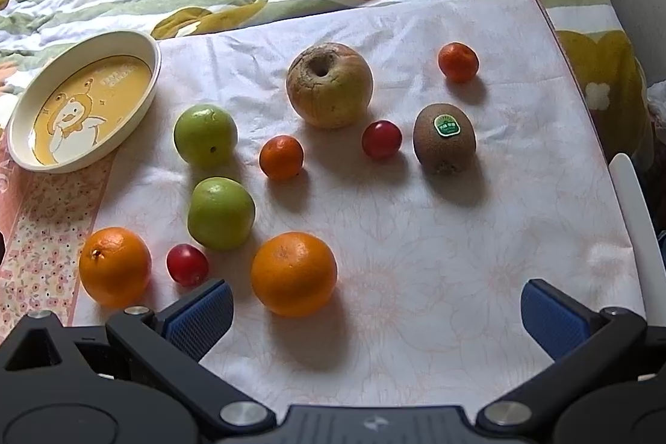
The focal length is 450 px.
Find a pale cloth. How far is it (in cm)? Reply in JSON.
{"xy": [420, 324], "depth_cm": 29.6}
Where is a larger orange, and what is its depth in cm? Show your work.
Location: (293, 270)
Opposite edges: (250, 274), (336, 274)
Span in pixels = 336 − 250 = 86 px
Actual span ≈ 5.7 cm
Distance = focal length × actual span ÷ span in pixels = 450 × 5.7 ÷ 86 = 29.8 cm
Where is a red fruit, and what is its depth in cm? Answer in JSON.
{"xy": [186, 262], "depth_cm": 30.4}
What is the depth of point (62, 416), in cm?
4.7
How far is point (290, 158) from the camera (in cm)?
34.8
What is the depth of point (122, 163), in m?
0.38
